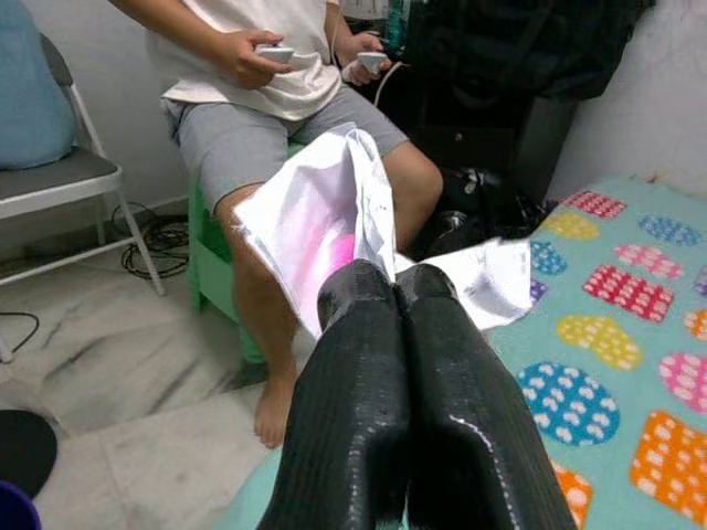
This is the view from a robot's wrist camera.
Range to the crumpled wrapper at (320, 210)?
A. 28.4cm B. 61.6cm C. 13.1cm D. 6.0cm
C
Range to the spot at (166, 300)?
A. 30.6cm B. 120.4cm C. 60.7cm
B
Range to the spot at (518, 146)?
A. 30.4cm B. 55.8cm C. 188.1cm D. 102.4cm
D
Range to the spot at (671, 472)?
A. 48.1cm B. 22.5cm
A
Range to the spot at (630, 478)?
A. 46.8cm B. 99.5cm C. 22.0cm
A
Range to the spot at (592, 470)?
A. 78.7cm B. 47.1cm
B
